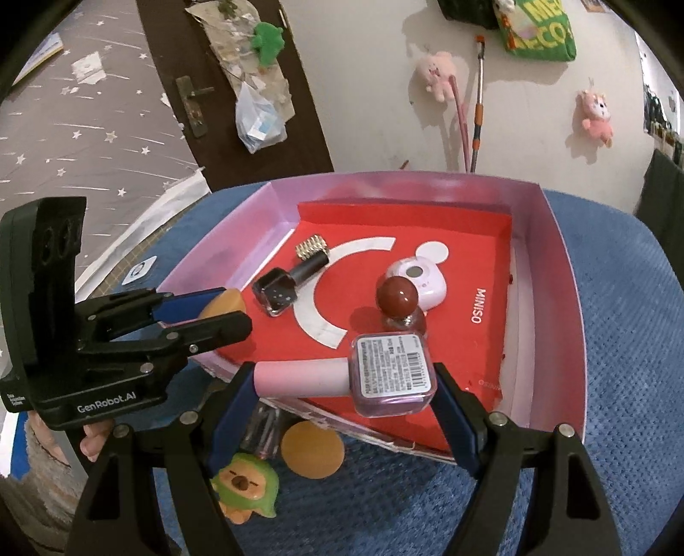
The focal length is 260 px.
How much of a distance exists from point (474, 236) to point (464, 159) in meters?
1.145

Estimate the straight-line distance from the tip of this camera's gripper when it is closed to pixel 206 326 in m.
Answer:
0.078

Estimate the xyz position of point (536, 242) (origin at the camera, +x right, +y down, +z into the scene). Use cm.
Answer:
(17.1, -4.8, 18.2)

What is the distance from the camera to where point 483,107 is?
809 mm

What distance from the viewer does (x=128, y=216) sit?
1.748 ft

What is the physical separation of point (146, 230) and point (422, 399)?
821mm

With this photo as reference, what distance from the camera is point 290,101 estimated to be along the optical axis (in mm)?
987

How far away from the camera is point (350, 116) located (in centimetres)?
116.5

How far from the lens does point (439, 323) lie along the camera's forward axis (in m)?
0.189

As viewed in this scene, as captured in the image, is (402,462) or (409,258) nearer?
(402,462)

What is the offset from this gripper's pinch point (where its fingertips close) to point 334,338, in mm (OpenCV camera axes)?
(-8, -3, 77)

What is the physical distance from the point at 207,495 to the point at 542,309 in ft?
0.697

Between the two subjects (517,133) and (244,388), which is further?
(517,133)

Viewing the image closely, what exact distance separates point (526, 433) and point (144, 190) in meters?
0.879

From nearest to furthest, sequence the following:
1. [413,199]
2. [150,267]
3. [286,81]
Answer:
[413,199]
[150,267]
[286,81]

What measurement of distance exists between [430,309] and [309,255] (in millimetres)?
127

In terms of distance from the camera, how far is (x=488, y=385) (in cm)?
14.2

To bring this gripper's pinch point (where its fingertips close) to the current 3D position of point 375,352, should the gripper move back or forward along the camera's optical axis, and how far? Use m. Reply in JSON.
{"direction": "back", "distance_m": 0.020}

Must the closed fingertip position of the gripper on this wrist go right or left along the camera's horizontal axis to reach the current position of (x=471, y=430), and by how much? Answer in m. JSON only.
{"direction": "right", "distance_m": 0.039}

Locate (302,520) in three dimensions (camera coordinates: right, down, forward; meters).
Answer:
(-0.025, 0.138, 0.117)

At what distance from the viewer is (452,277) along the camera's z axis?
0.214 metres

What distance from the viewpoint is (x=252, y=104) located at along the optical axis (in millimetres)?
759

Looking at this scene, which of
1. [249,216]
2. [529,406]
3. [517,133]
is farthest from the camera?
[517,133]

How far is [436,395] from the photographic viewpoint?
99mm

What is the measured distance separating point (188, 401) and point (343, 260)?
0.208 m

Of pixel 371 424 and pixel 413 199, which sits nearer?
pixel 371 424

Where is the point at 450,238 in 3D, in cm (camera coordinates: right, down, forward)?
(10.8, -5.9, 24.3)
